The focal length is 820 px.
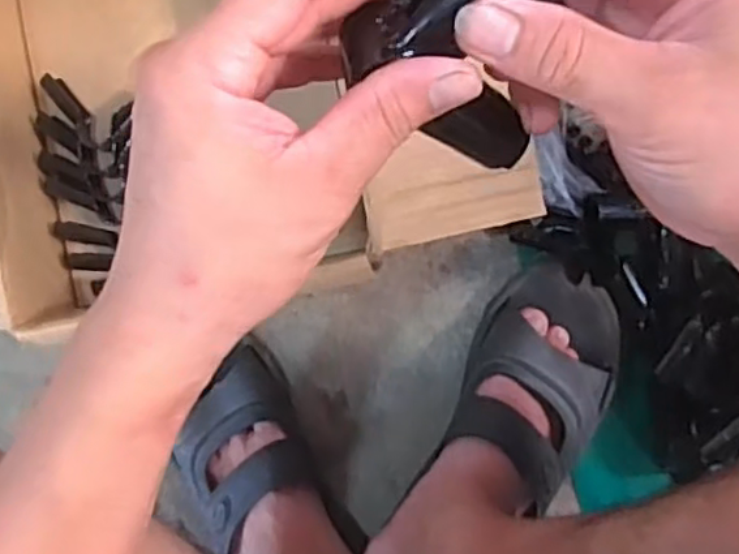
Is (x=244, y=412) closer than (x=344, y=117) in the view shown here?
No

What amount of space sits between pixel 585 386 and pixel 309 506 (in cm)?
23.2

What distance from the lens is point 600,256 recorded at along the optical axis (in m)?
0.625

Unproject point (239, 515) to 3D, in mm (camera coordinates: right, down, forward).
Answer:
(-105, 185, 662)

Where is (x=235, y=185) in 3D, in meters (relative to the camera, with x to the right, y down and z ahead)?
(-0.040, -0.027, 0.240)

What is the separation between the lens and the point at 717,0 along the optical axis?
25.2 centimetres

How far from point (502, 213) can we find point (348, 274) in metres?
0.120

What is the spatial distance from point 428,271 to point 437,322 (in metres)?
0.043

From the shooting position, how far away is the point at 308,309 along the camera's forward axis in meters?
0.706

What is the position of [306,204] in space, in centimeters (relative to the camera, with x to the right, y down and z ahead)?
(-2.0, -2.3, 25.0)

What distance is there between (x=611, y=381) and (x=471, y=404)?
4.40 inches

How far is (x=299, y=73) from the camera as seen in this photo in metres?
0.318

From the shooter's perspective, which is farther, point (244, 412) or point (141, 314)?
point (244, 412)

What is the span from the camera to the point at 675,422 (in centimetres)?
66.6

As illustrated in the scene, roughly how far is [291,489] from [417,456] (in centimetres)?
11.7

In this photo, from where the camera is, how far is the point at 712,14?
25.3 cm

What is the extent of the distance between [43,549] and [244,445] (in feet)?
1.371

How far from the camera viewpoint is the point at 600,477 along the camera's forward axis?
0.699 metres

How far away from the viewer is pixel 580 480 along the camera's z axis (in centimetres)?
69.9

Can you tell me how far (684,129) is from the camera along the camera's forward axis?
0.823 feet
